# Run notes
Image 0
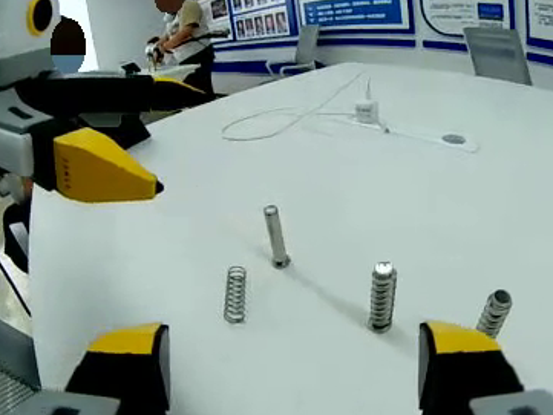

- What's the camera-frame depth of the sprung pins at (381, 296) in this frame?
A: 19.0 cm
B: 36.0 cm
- A
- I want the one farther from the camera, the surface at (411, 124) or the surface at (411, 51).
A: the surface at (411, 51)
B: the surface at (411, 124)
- A
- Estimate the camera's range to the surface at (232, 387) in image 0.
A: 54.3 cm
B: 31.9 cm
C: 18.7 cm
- C
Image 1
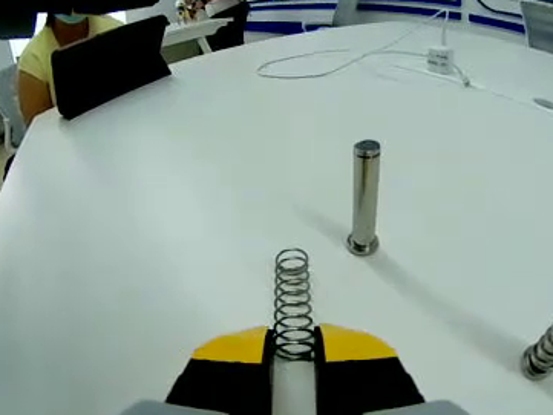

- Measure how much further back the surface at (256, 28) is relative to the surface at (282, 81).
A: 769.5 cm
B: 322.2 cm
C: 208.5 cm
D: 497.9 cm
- B
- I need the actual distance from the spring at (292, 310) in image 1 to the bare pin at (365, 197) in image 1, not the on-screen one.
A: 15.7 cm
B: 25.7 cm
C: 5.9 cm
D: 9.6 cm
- C
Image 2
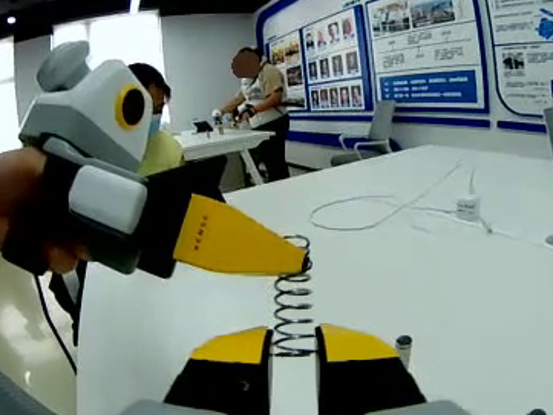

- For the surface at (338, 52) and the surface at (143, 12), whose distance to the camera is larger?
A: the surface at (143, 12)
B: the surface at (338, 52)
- A
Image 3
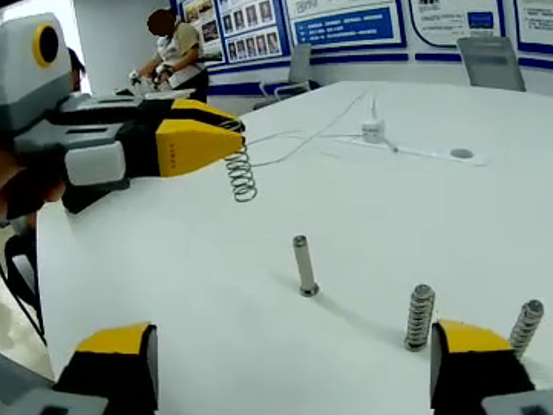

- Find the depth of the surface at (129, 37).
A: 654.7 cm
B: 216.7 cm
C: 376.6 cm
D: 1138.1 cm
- C
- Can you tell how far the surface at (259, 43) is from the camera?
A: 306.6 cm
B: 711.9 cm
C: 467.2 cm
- A
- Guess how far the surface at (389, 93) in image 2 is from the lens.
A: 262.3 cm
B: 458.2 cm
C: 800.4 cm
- A
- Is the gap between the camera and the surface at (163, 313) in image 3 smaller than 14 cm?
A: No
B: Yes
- A
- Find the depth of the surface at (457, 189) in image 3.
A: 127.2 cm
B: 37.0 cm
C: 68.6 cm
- B
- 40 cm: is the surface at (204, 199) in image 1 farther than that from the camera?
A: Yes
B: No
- B
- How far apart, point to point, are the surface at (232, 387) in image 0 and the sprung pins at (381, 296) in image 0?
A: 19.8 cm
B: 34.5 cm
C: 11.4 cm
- C
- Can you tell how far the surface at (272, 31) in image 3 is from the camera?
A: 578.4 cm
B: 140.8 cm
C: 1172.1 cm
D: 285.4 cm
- D
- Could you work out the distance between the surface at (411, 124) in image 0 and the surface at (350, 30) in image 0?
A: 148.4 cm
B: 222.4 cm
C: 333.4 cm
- B
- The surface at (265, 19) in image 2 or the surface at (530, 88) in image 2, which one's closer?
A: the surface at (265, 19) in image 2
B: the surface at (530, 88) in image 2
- B
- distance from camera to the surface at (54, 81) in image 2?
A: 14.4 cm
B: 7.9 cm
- A
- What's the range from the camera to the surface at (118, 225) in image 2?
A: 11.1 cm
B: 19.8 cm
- A
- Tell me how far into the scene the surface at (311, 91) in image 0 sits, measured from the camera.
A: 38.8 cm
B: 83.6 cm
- B
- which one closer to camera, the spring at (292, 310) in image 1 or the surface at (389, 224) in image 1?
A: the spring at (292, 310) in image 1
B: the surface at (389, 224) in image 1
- A
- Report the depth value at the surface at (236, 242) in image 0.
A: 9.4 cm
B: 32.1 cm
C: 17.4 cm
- B
